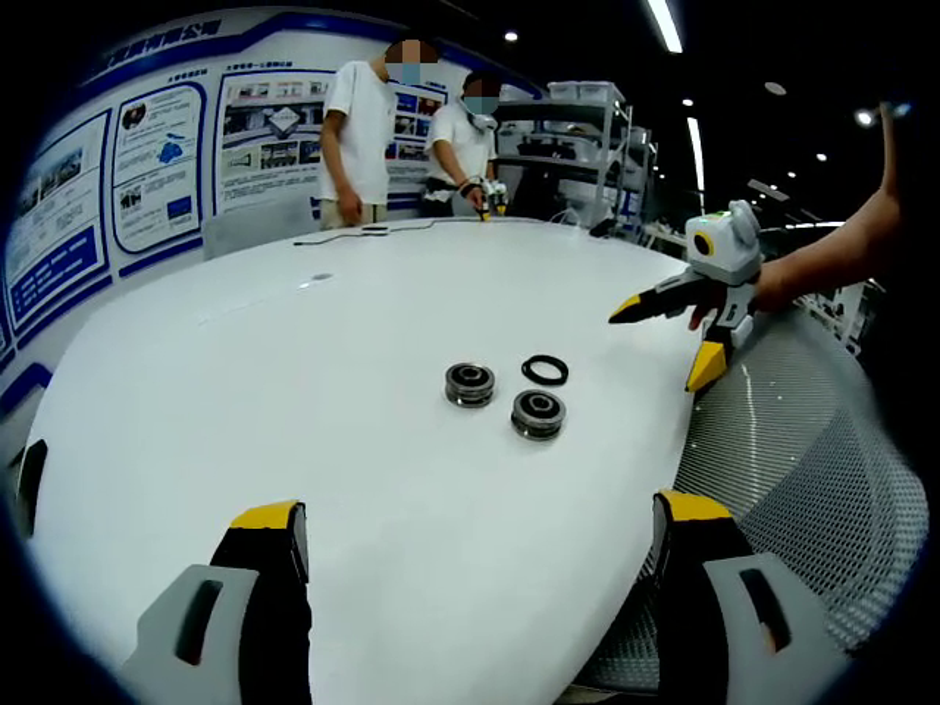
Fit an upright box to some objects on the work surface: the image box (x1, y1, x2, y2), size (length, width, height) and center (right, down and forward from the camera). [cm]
- metal bearing: [511, 389, 565, 441]; [3.8, 3.5, 2.1]; [5.3, 5.0, 23.5] cm

